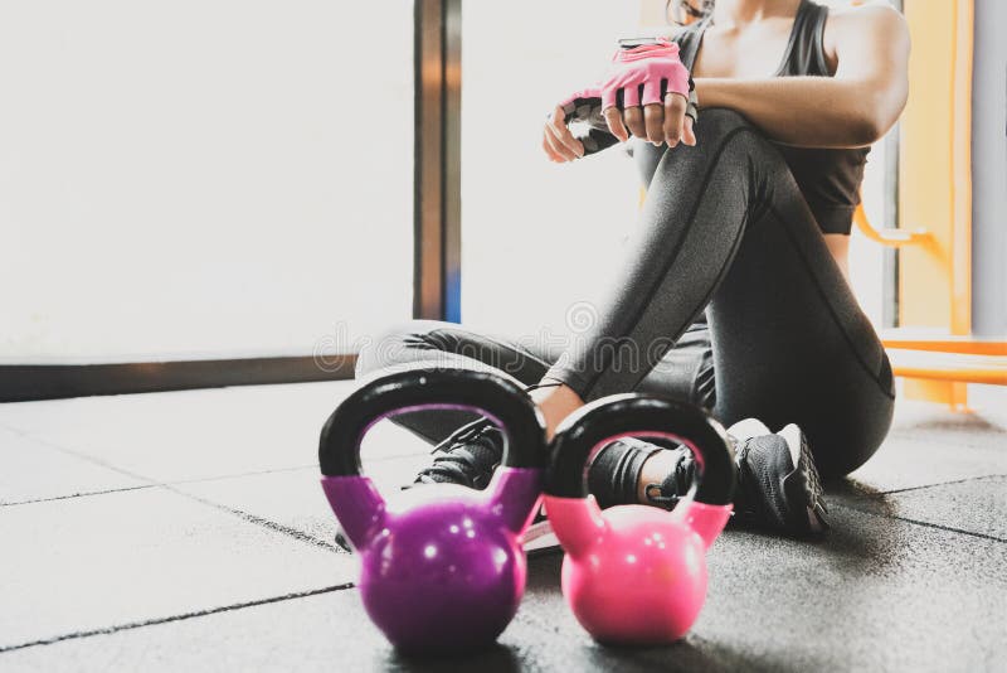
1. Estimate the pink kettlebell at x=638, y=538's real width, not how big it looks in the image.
About 14.5 cm across.
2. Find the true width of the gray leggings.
About 36.0 cm, judging by the image.
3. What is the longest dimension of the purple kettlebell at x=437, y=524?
23.8 cm end to end.
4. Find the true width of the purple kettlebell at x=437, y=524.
Around 16.9 cm across.
